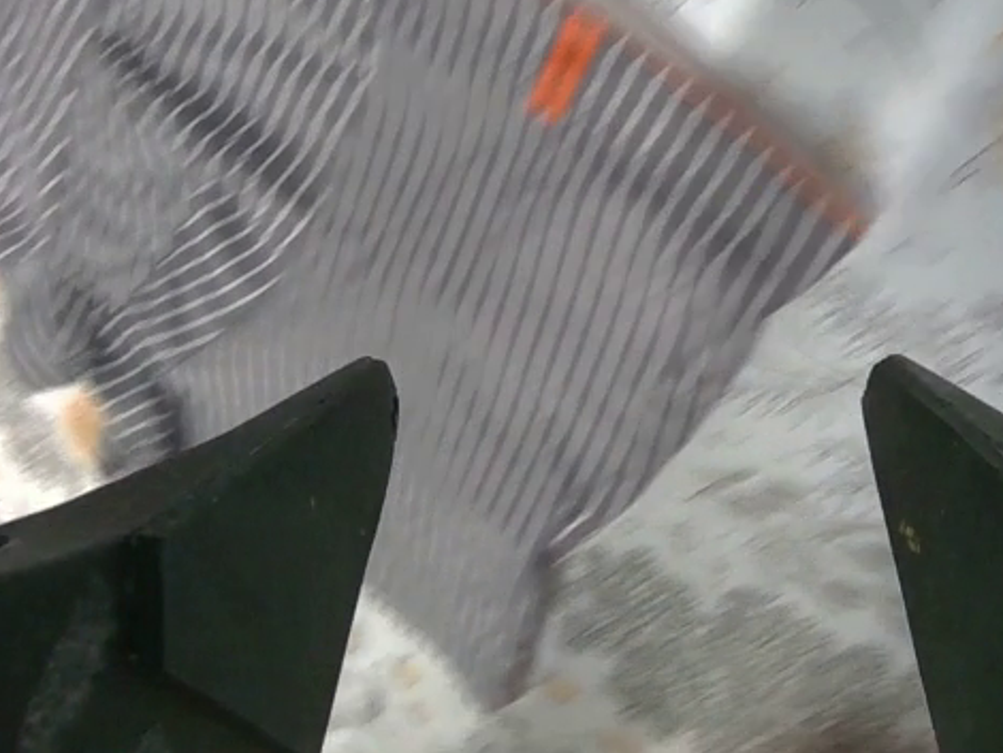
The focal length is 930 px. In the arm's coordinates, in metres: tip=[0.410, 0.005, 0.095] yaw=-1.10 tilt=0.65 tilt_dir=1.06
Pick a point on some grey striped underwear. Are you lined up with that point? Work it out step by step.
Grey striped underwear: pixel (314, 135)
Spot straight below the gripper: (775, 220)
Error right in the image ≈ -0.143 m
Error up in the image ≈ 0.010 m
Image right, in the arm's axes = (cos(yaw), sin(yaw)) = (cos(-1.10), sin(-1.10)) = (0.454, -0.891)
Image up, in the arm's axes = (-sin(yaw), cos(yaw)) = (0.891, 0.454)
Move = error right × image right + error up × image up = -0.143 × (0.454, -0.891) + 0.010 × (0.891, 0.454) = (-0.056, 0.132) m
Target = tip + move = (0.410, 0.005) + (-0.056, 0.132) = (0.354, 0.137) m
Distance to move = √((-0.056)² + 0.132²) = 0.143 m
Lined up (within 0.02 m)? 0.143 ≥ 0.02, so no
